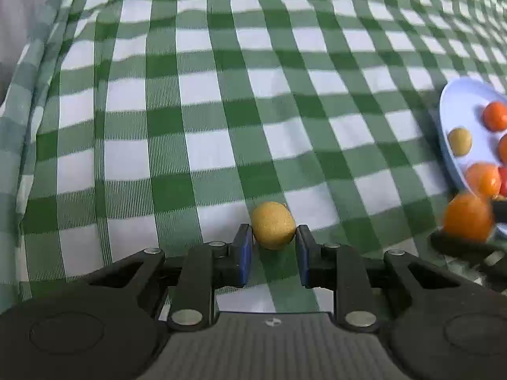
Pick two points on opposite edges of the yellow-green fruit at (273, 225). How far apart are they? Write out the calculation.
Physical size ≈ 2.7 cm
Edge pixels: (268, 201), (279, 250)
Apparent size = sqrt((279 - 268)^2 + (250 - 201)^2) = 50 px
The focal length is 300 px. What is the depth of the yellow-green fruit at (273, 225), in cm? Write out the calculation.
Depth = focal length * physical size / apparent size = 300 * 2.7 / 50 = 16.2 cm
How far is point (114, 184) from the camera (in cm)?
17.8
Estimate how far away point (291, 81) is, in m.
0.260
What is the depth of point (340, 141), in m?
0.240
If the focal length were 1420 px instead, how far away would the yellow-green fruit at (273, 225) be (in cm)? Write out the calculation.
Depth = focal length * physical size / apparent size = 1420 * 2.7 / 50 = 76.7 cm
